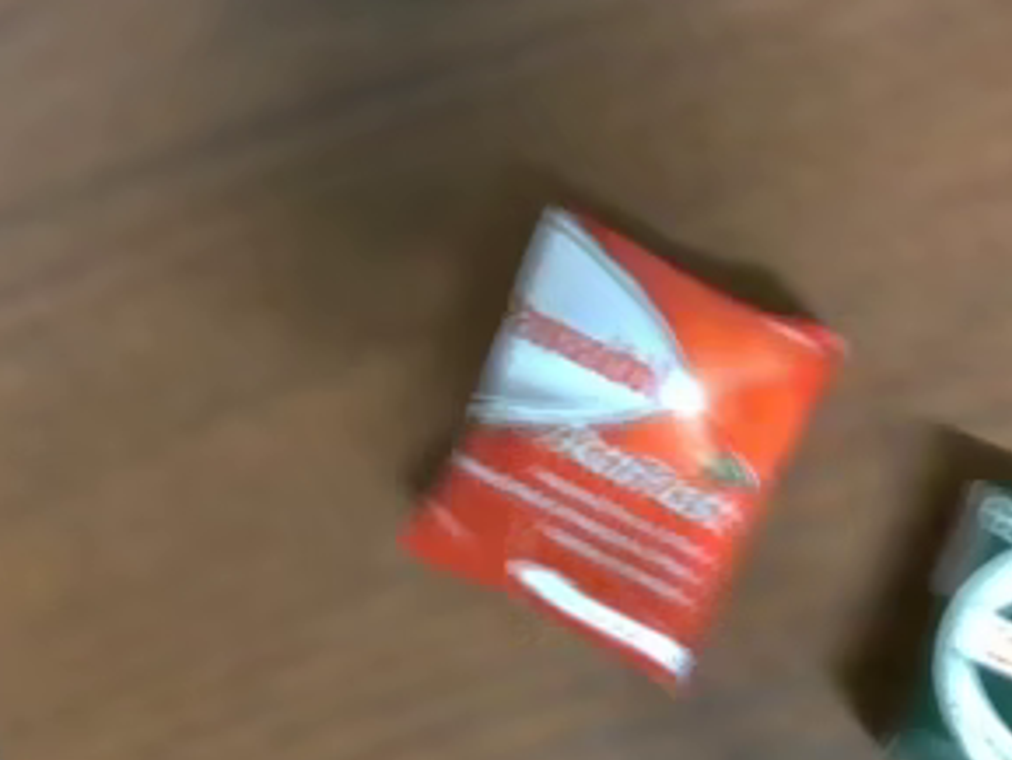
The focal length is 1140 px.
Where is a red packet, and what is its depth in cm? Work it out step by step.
Position in the image: (653, 383)
Opposite edges: (539, 604), (693, 282)
Apparent size = √((693 - 539)² + (604 - 282)²) = 357 px
Actual size ≈ 7.9 cm
Distance from the camera = focal length × actual size / apparent size = 1140 × 7.9 / 357 = 25.2 cm
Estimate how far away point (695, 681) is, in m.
0.277
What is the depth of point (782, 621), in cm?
27.5
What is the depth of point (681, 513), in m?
0.246
